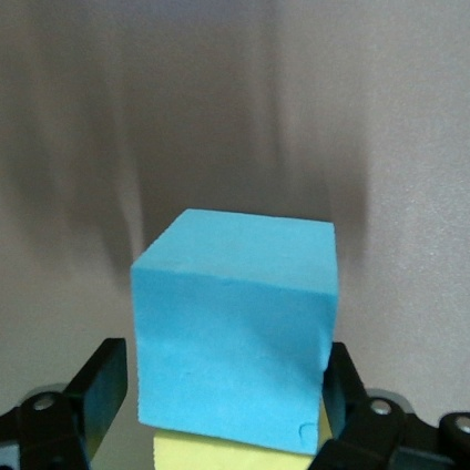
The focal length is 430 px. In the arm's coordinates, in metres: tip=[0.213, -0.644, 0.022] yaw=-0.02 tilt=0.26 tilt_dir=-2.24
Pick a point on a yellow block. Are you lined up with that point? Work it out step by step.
Yellow block: at (177, 450)
Where the gripper would land: (224, 371)
Error right in the picture ≈ -0.011 m
Error up in the picture ≈ -0.011 m
Picture right, in the arm's axes = (cos(yaw), sin(yaw)) = (cos(-0.02), sin(-0.02)) = (1.000, -0.020)
Picture up, in the arm's axes = (-sin(yaw), cos(yaw)) = (0.020, 1.000)
Move = error right * picture right + error up * picture up = -0.011 * (1.000, -0.020) + (-0.011) * (0.020, 1.000) = (-0.011, -0.011) m
Goal = tip + move = (0.213, -0.644) + (-0.011, -0.011) = (0.202, -0.655) m
Length of the move = sqrt((-0.011)^2 + (-0.011)^2) = 0.016 m
Lined up (within 0.02 m)? 0.016 < 0.02, so yes
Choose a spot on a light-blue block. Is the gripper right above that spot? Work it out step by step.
Light-blue block: at (234, 289)
Where the gripper would land: (224, 371)
Error right in the picture ≈ 0.011 m
Error up in the picture ≈ 0.049 m
Picture right, in the arm's axes = (cos(yaw), sin(yaw)) = (cos(-0.02), sin(-0.02)) = (1.000, -0.020)
Picture up, in the arm's axes = (-sin(yaw), cos(yaw)) = (0.020, 1.000)
Move = error right * picture right + error up * picture up = 0.011 * (1.000, -0.020) + 0.049 * (0.020, 1.000) = (0.012, 0.049) m
Goal = tip + move = (0.213, -0.644) + (0.012, 0.049) = (0.225, -0.595) m
Length of the move = sqrt(0.012^2 + 0.049^2) = 0.050 m
Lined up (within 0.02 m)? 0.050 >= 0.02, so no
